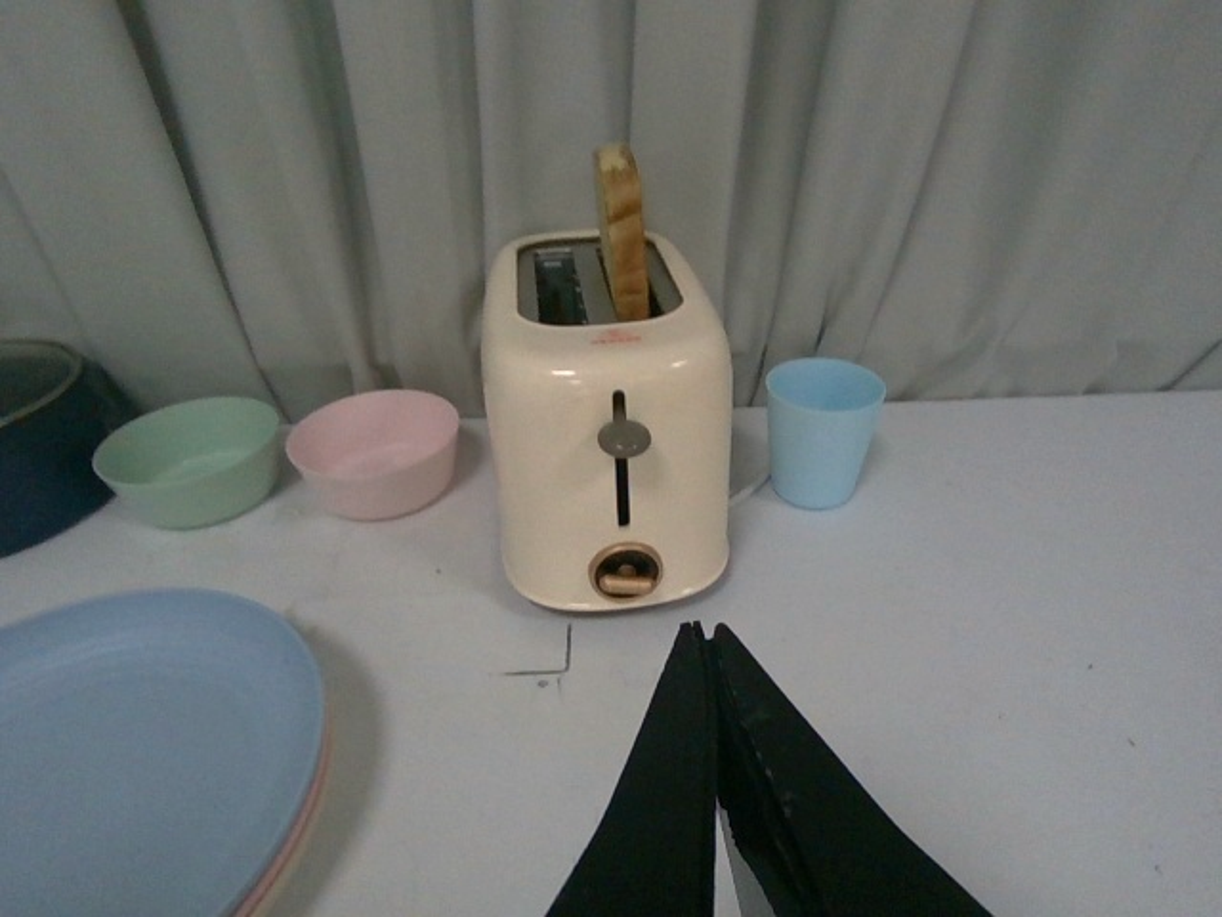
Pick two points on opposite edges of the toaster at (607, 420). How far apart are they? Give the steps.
Real span ≈ 12.2 cm
Opposite edges: (488, 427), (731, 414)
Apparent span = √((731 − 488)² + (427 − 414)²) = 243 px
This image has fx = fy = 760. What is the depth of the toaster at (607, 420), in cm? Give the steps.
Depth = focal length × real span / apparent span = 760 × 12.2 / 243 = 38.2 cm
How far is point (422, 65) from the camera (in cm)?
45.2
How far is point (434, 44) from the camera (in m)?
0.448
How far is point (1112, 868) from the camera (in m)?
0.308
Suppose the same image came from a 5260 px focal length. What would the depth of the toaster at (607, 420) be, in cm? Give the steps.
Depth = focal length × real span / apparent span = 5260 × 12.2 / 243 = 264.1 cm
